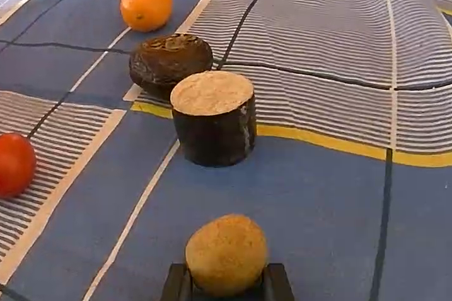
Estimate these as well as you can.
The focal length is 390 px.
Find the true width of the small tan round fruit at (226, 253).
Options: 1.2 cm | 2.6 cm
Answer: 2.6 cm
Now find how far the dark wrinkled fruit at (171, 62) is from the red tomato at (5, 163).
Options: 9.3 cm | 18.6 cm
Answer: 9.3 cm
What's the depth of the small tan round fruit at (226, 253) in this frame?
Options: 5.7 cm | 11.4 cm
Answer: 11.4 cm
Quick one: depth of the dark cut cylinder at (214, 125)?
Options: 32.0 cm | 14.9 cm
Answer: 14.9 cm
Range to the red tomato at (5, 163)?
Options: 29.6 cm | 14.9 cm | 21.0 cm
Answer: 14.9 cm
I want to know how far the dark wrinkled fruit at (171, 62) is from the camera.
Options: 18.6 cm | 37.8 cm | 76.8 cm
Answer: 18.6 cm
